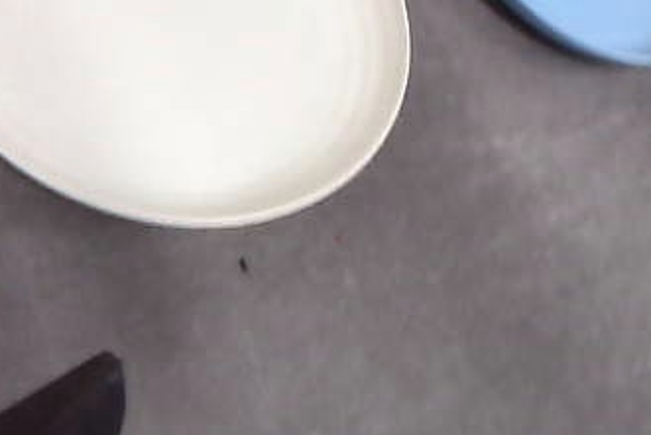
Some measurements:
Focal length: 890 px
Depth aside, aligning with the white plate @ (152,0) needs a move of 11 cm to the left and 0 cm up.
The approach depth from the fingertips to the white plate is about 28 cm.
